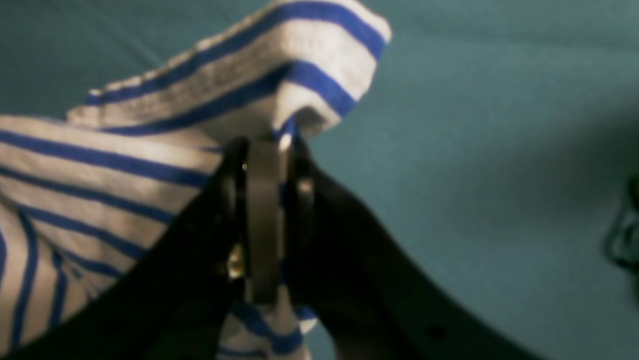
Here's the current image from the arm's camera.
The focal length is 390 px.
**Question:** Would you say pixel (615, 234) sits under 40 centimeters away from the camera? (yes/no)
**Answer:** Yes

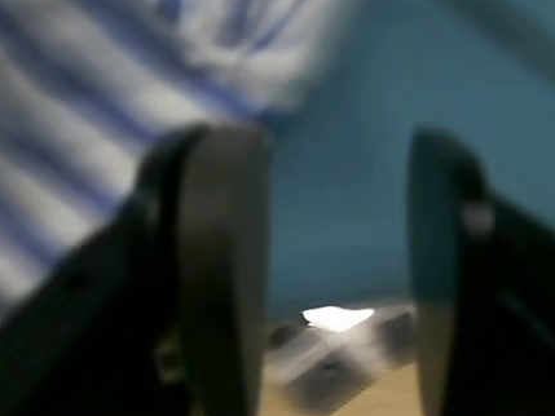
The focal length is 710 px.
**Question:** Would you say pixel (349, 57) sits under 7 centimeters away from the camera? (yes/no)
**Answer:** No

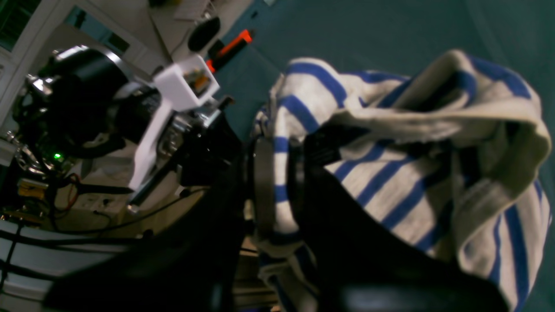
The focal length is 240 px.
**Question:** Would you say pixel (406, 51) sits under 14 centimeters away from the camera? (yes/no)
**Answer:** No

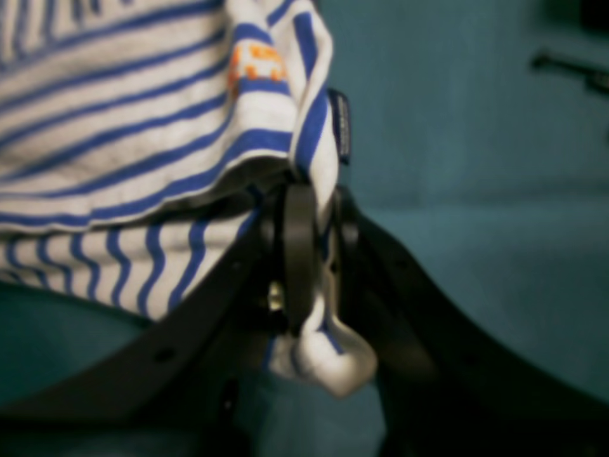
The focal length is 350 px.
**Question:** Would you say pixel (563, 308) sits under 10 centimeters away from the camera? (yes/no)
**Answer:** No

